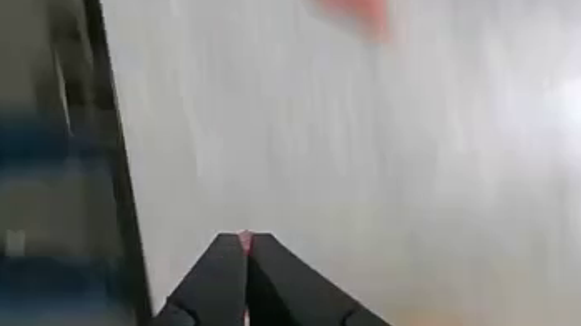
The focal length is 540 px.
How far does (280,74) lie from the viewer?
0.299 metres

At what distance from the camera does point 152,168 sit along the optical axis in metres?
0.328

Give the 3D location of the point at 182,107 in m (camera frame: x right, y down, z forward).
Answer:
(-0.066, -0.034, 0.322)

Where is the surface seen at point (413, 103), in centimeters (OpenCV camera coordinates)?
(5.7, -2.8, 27.1)

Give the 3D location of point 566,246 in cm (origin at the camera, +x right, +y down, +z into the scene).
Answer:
(11.2, 3.5, 24.5)

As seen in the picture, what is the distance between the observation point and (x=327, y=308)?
7.4 centimetres

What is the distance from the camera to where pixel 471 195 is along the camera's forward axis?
259 mm

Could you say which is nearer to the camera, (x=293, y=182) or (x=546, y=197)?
(x=546, y=197)

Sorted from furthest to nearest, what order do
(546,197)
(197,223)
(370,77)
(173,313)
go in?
1. (197,223)
2. (370,77)
3. (546,197)
4. (173,313)

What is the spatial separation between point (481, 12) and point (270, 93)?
0.357ft

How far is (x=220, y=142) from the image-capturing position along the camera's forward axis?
310 millimetres

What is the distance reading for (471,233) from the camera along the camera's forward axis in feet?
0.848

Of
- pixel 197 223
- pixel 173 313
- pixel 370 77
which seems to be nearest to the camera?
pixel 173 313

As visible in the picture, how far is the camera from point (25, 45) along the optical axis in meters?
1.548

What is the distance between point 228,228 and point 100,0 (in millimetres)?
184

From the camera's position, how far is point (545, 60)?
0.252 metres

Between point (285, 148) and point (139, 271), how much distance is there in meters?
0.122

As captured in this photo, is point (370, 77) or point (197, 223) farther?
point (197, 223)

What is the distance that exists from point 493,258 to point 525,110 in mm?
66

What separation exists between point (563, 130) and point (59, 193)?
1.384 m

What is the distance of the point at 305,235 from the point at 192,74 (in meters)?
0.118

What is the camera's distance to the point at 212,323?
6.7cm
